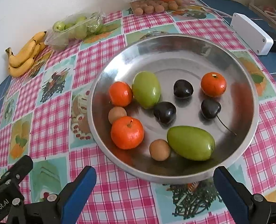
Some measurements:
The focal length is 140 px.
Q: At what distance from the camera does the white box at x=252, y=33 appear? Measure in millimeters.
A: 191 millimetres
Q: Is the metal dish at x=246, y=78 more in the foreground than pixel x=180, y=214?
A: no
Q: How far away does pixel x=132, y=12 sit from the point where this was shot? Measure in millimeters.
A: 368 millimetres
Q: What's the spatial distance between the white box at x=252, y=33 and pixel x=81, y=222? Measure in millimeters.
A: 446 millimetres
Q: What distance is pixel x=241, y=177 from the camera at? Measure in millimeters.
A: 126 millimetres
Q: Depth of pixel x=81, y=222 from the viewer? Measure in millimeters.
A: 147 millimetres
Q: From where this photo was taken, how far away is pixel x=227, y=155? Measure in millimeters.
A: 122 millimetres
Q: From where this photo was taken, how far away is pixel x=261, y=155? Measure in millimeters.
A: 128 millimetres
